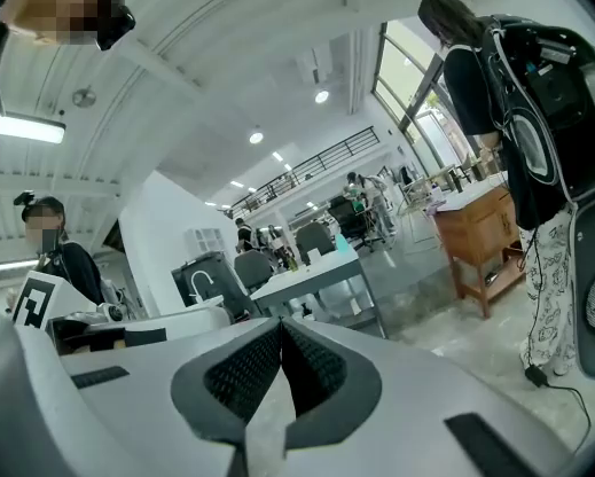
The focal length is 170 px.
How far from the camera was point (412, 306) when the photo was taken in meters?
1.180

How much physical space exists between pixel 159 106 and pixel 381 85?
639.2 cm

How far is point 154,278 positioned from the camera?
166.5 centimetres

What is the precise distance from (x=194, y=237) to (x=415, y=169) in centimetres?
670.3

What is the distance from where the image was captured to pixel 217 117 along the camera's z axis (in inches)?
186.96

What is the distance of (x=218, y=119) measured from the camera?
4866mm

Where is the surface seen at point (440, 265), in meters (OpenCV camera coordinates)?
(1.137, 0.217, 1.165)

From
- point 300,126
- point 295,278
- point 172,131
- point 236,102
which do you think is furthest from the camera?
point 300,126

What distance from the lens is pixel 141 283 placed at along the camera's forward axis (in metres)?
2.017

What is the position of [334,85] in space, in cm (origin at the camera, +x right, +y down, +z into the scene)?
(142.3, -550.5, 497.4)

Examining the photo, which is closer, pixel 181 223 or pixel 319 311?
pixel 319 311

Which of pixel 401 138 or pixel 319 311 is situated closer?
pixel 319 311

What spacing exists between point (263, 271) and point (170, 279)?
1.194 metres

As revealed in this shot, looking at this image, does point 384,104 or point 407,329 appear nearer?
point 407,329

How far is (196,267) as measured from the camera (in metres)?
1.980

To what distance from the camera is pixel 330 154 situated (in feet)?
22.081

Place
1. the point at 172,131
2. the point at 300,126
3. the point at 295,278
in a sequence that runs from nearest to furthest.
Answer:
the point at 295,278, the point at 172,131, the point at 300,126

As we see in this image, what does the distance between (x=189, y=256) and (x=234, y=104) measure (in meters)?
5.005

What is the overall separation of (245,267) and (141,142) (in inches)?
79.87

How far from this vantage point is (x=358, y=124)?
6314mm

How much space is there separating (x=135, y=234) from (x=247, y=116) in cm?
569.4

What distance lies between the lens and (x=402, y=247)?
2153mm

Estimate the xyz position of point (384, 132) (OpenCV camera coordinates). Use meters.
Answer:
(3.350, -3.967, 5.600)
